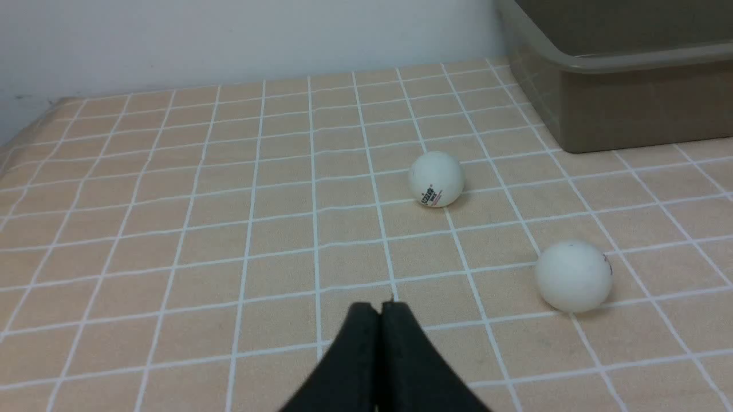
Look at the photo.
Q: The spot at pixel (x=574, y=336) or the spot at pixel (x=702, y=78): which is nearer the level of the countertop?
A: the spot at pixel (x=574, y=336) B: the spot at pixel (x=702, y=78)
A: A
